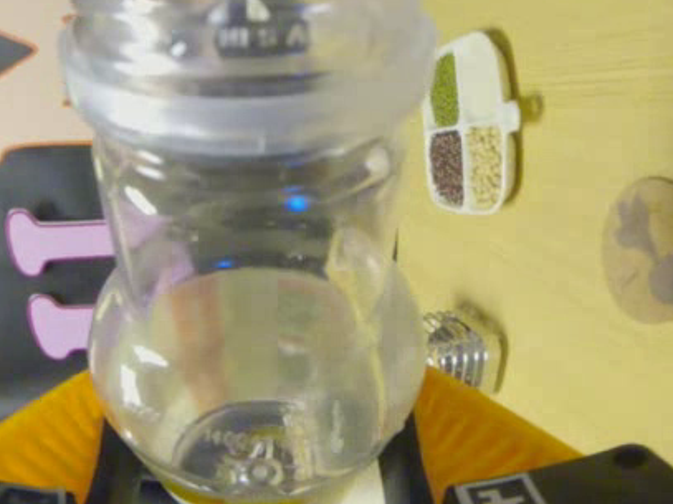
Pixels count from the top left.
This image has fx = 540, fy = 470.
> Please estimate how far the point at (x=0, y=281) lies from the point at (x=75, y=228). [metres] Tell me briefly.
Straight line: 0.190 m.
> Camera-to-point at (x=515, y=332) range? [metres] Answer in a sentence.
It's about 0.417 m away.
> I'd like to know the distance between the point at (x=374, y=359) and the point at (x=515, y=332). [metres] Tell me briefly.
Best guess: 0.349 m.
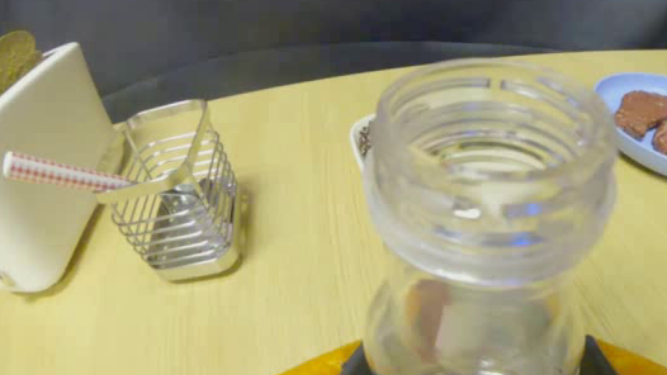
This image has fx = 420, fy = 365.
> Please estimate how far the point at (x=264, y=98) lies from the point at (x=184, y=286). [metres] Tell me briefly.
Straight line: 0.266 m.
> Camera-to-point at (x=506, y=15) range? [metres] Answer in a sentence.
It's about 0.564 m away.
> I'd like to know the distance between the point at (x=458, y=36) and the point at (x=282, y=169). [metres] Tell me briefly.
Best guess: 0.411 m.
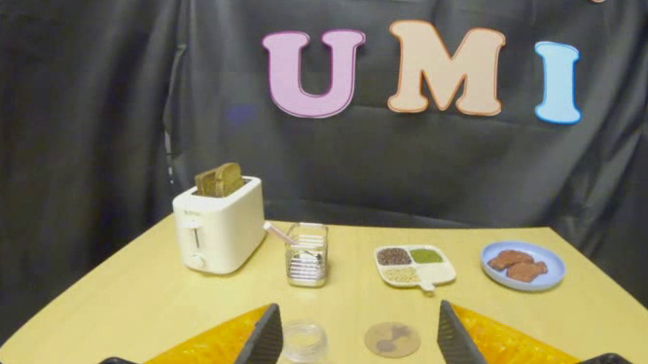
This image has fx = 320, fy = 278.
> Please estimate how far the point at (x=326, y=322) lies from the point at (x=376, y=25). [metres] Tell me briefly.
Straight line: 0.868 m.
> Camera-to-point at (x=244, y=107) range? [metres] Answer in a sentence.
It's about 0.928 m away.
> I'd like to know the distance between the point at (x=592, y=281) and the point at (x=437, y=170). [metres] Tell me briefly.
Best guess: 0.569 m.
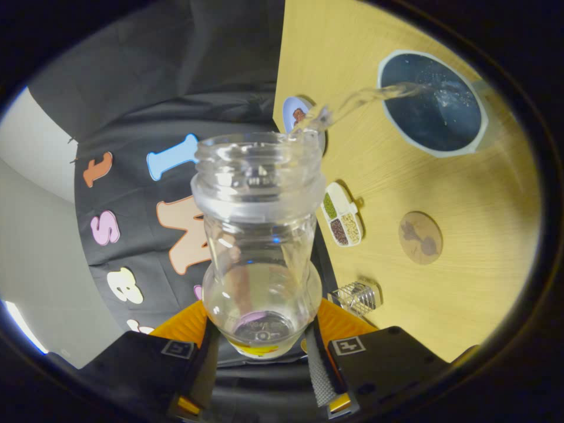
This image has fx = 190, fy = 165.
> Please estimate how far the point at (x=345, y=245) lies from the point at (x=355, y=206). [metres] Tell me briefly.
Straight line: 0.122 m.
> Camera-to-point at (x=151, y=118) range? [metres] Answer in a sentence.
It's about 0.773 m away.
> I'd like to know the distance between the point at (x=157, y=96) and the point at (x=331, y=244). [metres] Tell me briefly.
Best guess: 1.202 m.
